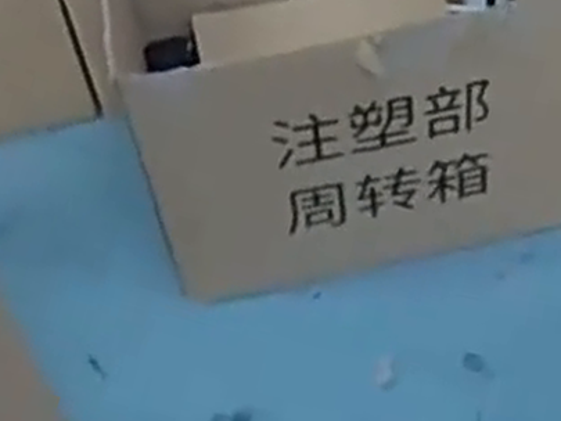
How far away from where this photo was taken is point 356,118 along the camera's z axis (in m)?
1.229

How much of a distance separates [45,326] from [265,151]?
437 mm

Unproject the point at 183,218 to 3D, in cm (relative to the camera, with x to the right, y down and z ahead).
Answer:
(-11.3, 0.8, 130.4)

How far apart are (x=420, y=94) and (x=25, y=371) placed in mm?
508

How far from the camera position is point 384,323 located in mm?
1384

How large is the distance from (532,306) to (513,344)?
0.177ft

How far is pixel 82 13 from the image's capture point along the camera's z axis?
1517 mm

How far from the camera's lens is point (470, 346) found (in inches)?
52.66

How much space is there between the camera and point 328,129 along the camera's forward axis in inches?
48.72

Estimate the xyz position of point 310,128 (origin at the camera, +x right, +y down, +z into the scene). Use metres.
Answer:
(0.034, -0.092, 1.233)

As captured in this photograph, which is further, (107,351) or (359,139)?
(107,351)

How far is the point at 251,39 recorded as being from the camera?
1.566m

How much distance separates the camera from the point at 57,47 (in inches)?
61.17

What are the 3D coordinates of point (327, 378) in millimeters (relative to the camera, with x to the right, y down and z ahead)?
(58, 205, 1365)

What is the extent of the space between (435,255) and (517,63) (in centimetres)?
30.0

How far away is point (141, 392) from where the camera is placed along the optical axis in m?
1.383

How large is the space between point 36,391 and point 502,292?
1.877 ft

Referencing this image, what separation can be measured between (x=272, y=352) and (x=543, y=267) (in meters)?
0.353

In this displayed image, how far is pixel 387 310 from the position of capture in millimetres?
1390

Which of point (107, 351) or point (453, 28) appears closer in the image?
point (453, 28)
